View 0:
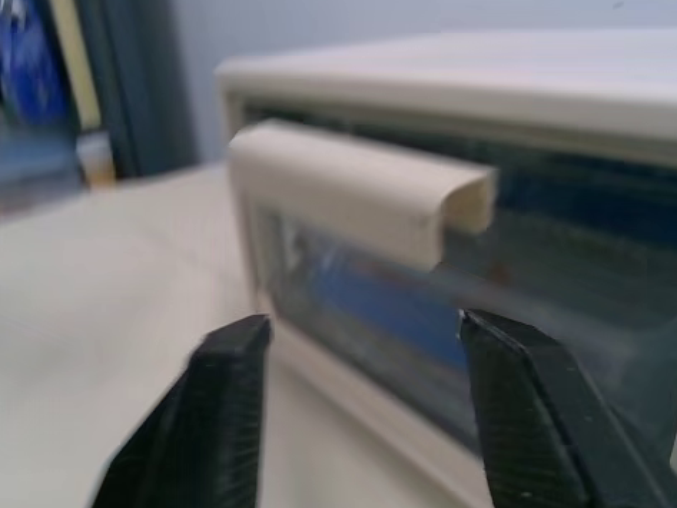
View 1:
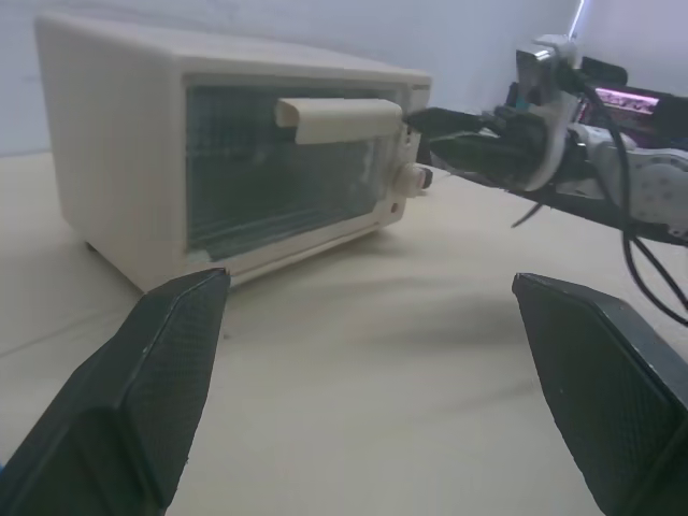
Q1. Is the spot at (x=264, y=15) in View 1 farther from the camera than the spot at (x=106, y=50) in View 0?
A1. No.

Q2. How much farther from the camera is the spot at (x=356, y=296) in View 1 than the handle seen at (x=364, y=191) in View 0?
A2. 18.2 cm.

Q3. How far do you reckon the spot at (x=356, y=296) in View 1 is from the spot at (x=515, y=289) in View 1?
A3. 26.9 cm.

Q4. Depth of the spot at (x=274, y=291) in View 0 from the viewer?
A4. 32.9 cm.

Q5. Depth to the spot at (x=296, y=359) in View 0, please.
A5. 31.6 cm.

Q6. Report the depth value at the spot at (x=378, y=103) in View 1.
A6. 33.4 cm.

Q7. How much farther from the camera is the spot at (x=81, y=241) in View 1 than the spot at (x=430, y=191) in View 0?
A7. 20.7 cm.

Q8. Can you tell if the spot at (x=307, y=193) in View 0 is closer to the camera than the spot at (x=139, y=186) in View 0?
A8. Yes.

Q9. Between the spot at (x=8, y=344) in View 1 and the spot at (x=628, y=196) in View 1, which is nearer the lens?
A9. The spot at (x=8, y=344) in View 1.

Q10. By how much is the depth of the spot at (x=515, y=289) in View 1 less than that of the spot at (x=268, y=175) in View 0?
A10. 13.0 cm.

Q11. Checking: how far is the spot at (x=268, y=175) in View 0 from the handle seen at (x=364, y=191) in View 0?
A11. 6.0 cm.

